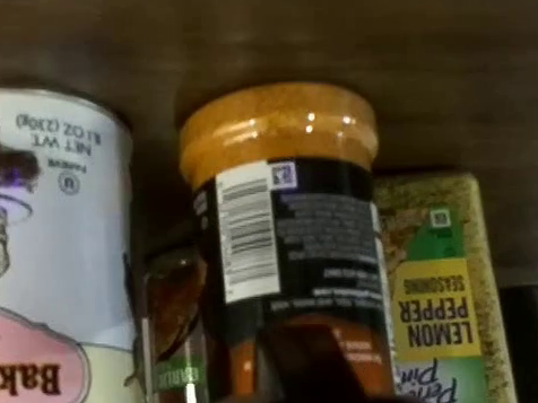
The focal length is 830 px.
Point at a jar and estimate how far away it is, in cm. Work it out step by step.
Pixel: (279, 140)
Edges: (199, 247), (377, 237)
Span in pixels = √((377 - 199)² + (247 - 237)²) = 178 px
Physical span ≈ 4.4 cm
Depth = focal length × physical span / span in pixels = 830 × 4.4 / 178 = 20.5 cm
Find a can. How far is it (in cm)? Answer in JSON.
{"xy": [14, 392], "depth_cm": 18.2}
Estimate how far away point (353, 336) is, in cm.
19.3
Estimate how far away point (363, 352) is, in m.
0.194
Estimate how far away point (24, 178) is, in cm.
19.4
